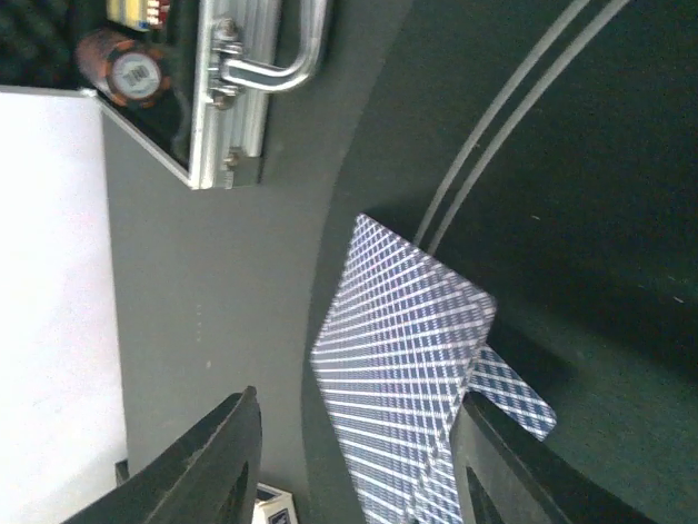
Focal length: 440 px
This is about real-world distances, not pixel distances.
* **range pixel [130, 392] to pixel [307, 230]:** 43.3 cm
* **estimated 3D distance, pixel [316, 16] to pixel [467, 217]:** 9.4 cm
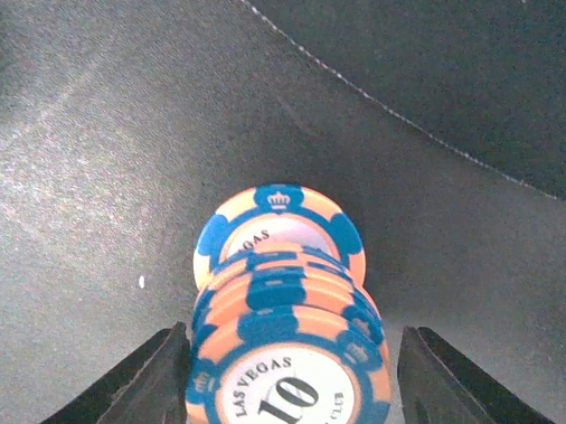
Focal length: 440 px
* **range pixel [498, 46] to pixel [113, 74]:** 8.0 cm
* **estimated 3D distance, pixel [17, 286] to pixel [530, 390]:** 13.6 cm
